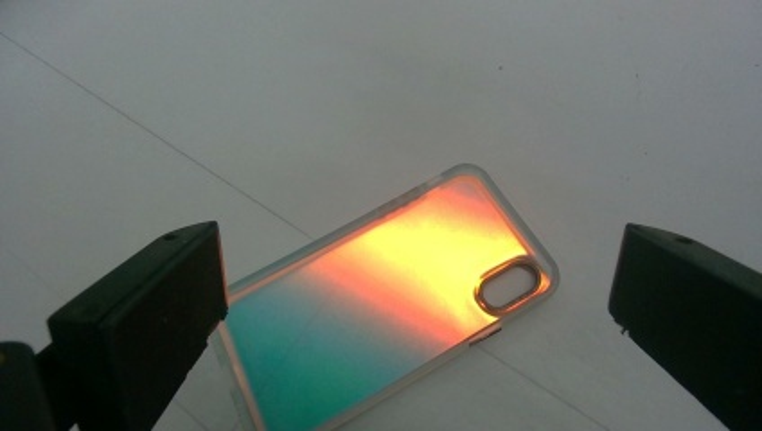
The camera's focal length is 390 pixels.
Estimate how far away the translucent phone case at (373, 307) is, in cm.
18.0
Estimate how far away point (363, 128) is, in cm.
21.7
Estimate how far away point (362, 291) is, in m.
0.183
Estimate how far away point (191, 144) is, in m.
0.220
